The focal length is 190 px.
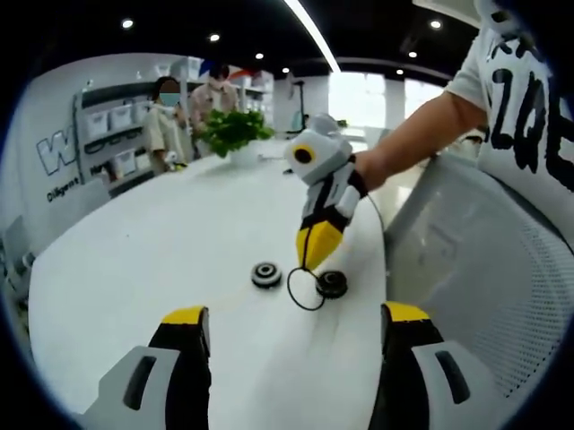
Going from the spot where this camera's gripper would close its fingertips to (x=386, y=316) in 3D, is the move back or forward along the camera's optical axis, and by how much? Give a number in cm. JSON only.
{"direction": "back", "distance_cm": 2.6}

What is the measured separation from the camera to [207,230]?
38.5 centimetres

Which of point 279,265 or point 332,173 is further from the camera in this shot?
point 279,265

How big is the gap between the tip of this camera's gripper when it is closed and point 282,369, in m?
0.099

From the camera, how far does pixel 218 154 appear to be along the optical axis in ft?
2.637

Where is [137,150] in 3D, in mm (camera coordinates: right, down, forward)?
(-2121, -953, 1857)

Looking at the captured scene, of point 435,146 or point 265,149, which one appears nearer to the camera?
point 435,146

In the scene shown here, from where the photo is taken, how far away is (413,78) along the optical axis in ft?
10.340

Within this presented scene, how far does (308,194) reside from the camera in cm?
26.2

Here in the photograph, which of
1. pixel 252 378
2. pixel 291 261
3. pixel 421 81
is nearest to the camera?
pixel 252 378

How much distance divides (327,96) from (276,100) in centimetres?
133.1

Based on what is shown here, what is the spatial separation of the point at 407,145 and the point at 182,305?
414 millimetres

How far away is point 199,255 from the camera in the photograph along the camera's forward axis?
312 millimetres

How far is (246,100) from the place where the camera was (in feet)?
10.895

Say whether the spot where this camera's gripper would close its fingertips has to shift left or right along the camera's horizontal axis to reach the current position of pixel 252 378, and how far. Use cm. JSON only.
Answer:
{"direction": "left", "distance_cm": 4.3}

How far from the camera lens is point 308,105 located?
4342 millimetres

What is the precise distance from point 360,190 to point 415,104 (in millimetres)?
5397

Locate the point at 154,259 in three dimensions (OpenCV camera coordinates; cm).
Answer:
(-26.8, 7.7, 29.8)

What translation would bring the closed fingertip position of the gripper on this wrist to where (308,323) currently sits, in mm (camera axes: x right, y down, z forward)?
(17, 63, 83)

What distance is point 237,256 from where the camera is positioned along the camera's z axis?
310mm

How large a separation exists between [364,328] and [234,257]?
228 millimetres

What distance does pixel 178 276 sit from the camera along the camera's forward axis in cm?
26.4

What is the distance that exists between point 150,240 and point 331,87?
5250 millimetres

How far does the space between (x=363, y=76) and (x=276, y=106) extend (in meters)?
2.456

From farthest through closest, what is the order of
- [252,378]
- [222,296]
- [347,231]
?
[347,231], [222,296], [252,378]

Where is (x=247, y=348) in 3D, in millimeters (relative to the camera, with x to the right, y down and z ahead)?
(-49, 140, 170)

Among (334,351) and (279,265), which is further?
(279,265)
